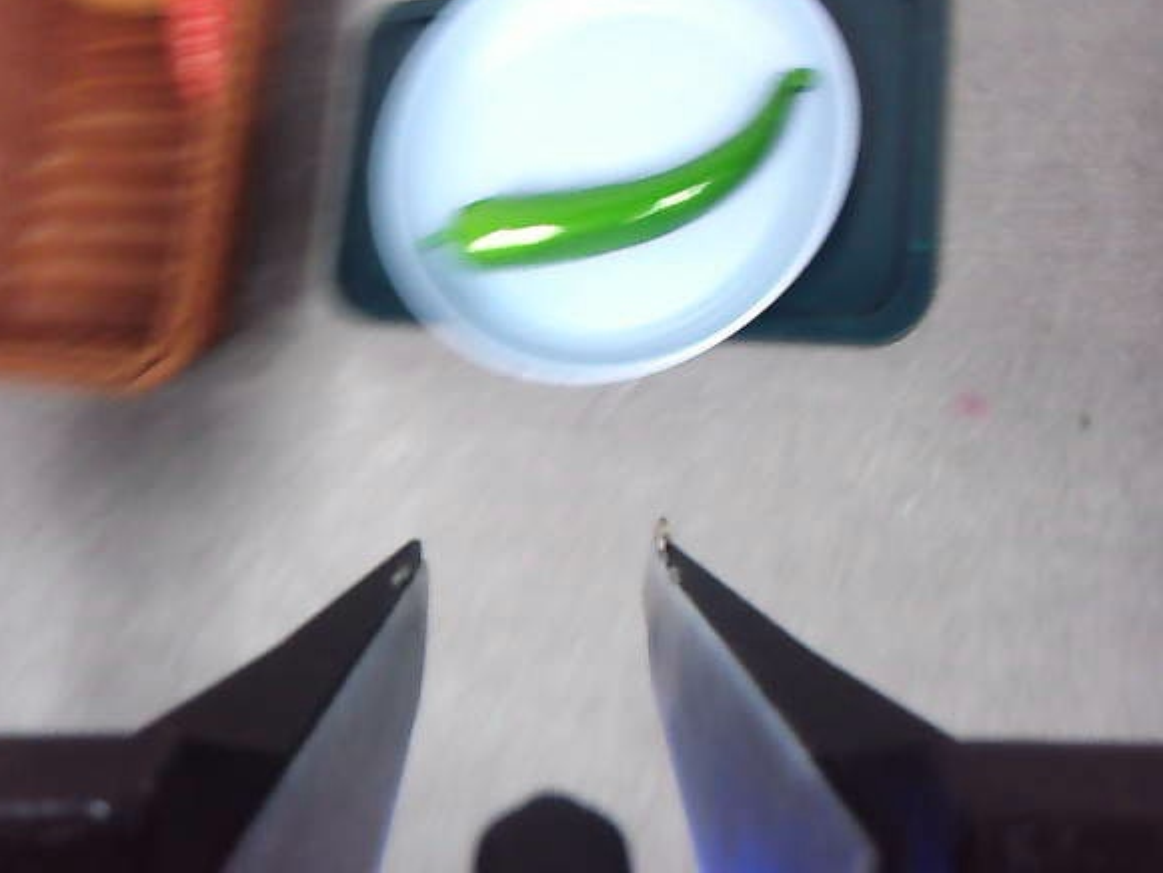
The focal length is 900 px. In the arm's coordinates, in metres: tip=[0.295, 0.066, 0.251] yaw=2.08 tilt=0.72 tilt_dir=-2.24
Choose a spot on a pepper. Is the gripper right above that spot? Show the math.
Pepper: pixel (547, 227)
Spot straight below the gripper: (724, 619)
Gap right in the picture ≈ -0.059 m
Gap up in the picture ≈ 0.154 m
Picture right, in the arm's axes = (cos(yaw), sin(yaw)) = (cos(2.08), sin(2.08)) = (-0.487, 0.873)
Picture up, in the arm's axes = (-sin(yaw), cos(yaw)) = (-0.873, -0.487)
Move = gap right × picture right + gap up × picture up = -0.059 × (-0.487, 0.873) + 0.154 × (-0.873, -0.487) = (-0.106, -0.127) m
New position = tip + move = (0.295, 0.066) + (-0.106, -0.127) = (0.189, -0.061) m
Distance to move = √((-0.106)² + (-0.127)²) = 0.165 m
Lined up (within 0.02 m)? 0.165 ≥ 0.02, so no
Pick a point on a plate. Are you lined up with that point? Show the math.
Plate: pixel (609, 53)
Spot straight below the gripper: (724, 619)
Gap right in the picture ≈ -0.037 m
Gap up in the picture ≈ 0.246 m
Picture right, in the arm's axes = (cos(yaw), sin(yaw)) = (cos(2.08), sin(2.08)) = (-0.487, 0.873)
Picture up, in the arm's axes = (-sin(yaw), cos(yaw)) = (-0.873, -0.487)
Move = gap right × picture right + gap up × picture up = -0.037 × (-0.487, 0.873) + 0.246 × (-0.873, -0.487) = (-0.197, -0.152) m
New position = tip + move = (0.295, 0.066) + (-0.197, -0.152) = (0.098, -0.086) m
Distance to move = √((-0.197)² + (-0.152)²) = 0.249 m
Lined up (within 0.02 m)? 0.249 ≥ 0.02, so no
